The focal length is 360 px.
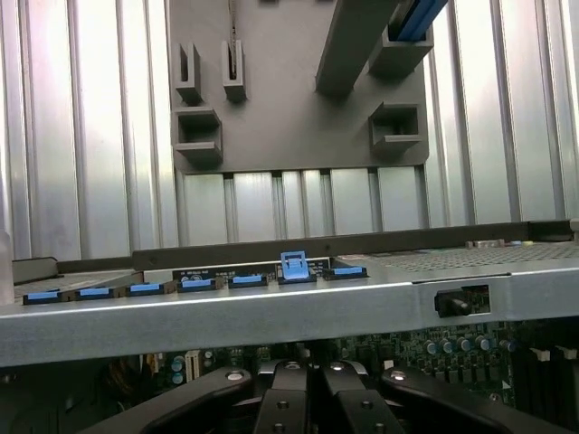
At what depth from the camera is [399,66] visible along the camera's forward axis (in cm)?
29.1

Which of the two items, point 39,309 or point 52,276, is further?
point 52,276

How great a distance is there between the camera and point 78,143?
11.58 inches

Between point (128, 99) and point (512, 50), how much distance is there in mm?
333

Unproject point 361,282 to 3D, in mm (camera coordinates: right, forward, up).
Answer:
(27, 132, -23)

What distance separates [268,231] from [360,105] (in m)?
0.130

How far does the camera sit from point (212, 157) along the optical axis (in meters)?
0.281

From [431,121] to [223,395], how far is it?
28.3 cm

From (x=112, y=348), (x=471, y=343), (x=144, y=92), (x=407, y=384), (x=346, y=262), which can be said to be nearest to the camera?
(x=407, y=384)

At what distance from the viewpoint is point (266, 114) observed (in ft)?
0.964

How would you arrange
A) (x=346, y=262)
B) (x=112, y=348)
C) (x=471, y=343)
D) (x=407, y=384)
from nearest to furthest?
(x=407, y=384) < (x=112, y=348) < (x=346, y=262) < (x=471, y=343)

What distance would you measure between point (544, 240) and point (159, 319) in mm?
279

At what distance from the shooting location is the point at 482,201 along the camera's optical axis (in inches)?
11.75

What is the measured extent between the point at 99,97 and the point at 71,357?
248 millimetres

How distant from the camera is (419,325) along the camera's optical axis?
0.404 ft

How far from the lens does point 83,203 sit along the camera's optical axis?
0.954 feet

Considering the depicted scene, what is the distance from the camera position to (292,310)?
0.122 metres

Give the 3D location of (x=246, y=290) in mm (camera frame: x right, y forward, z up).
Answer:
(-16, 134, -26)

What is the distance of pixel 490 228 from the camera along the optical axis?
11.03 inches

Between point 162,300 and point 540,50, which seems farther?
point 540,50

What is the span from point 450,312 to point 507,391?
21.1 cm

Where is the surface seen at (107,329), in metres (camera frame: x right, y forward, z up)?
(-0.061, 0.120, -0.037)

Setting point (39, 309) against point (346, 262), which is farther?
point (346, 262)
